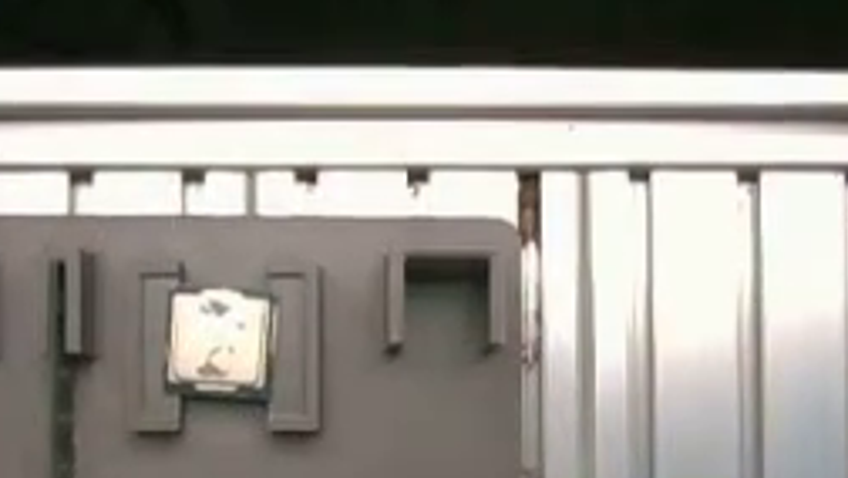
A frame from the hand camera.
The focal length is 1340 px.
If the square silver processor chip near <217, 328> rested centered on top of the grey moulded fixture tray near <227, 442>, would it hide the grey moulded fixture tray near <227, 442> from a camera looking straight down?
No

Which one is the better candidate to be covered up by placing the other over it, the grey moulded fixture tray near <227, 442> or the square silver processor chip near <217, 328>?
The square silver processor chip

